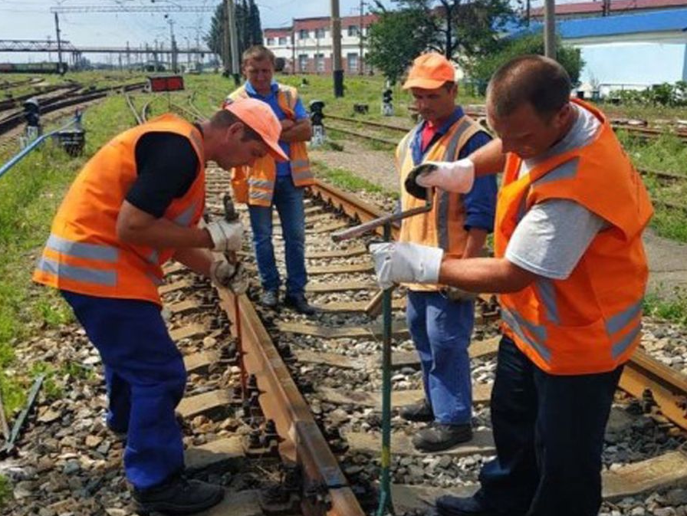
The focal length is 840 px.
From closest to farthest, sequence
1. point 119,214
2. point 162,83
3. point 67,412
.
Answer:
point 119,214, point 67,412, point 162,83

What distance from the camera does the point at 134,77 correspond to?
7554cm

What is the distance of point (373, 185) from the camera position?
470 inches

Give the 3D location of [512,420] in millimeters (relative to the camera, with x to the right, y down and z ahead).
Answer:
(675, 649, 3354)

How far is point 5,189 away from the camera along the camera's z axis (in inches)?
451

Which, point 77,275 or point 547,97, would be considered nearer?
point 547,97

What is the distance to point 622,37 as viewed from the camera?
52573mm

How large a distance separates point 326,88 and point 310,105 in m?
32.4

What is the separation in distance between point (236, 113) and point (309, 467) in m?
1.47

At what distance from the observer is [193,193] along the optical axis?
3379mm

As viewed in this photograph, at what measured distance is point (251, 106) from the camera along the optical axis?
3.49 metres

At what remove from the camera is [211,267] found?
12.8 feet

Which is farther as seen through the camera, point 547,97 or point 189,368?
point 189,368

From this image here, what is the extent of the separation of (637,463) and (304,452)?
1546mm

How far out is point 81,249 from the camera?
3.38 metres

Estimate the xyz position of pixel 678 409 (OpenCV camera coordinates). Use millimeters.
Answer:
(1663, 754, 4160)

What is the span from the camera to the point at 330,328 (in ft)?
19.4

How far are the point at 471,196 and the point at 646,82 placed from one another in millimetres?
50355

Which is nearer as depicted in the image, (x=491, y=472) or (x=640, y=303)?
(x=640, y=303)

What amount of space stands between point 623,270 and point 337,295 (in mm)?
4089

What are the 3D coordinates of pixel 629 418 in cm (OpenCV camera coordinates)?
(147, 82, 430)

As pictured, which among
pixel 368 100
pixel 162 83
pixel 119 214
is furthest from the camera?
pixel 368 100

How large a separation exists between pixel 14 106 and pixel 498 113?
1364 inches
